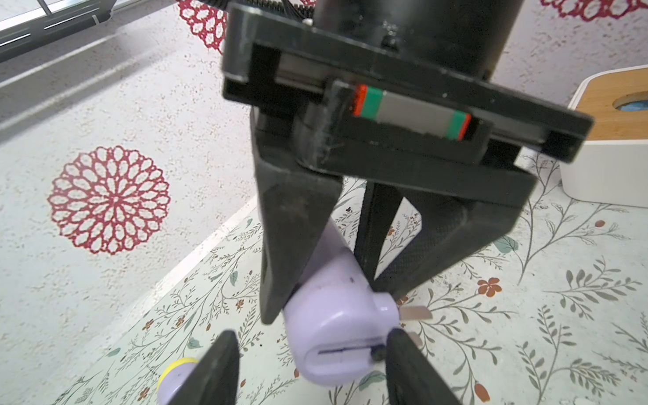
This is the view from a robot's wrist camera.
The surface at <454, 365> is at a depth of 22.6 cm.
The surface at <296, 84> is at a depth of 6.4 cm.
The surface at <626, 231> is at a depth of 23.3 cm.
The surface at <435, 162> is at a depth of 7.4 cm.
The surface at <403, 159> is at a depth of 7.1 cm.
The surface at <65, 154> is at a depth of 43.2 cm.
